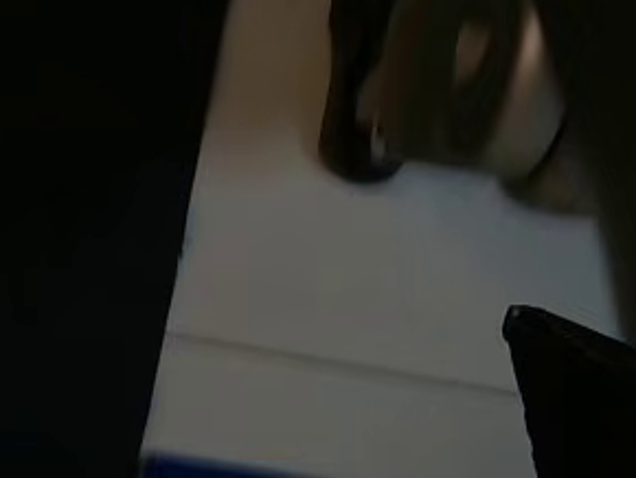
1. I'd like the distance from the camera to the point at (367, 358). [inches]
Around 25.0 in.
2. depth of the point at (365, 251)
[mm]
Maybe 607 mm.
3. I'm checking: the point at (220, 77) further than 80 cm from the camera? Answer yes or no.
no
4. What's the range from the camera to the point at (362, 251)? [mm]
About 607 mm.
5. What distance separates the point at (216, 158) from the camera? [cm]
Its depth is about 56.3 cm.
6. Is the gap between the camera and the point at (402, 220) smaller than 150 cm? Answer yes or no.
yes
